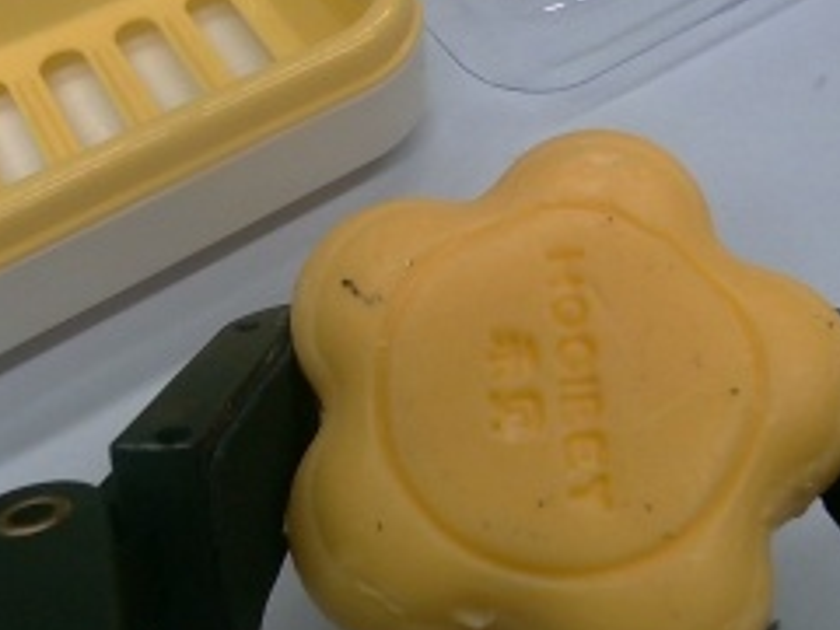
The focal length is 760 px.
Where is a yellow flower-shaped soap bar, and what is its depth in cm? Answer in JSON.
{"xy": [593, 386], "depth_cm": 6.4}
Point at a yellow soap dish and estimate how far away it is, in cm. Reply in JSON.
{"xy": [68, 75], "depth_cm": 17.0}
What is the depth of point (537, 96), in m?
0.175
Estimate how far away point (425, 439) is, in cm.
6.3
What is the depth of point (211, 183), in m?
0.133
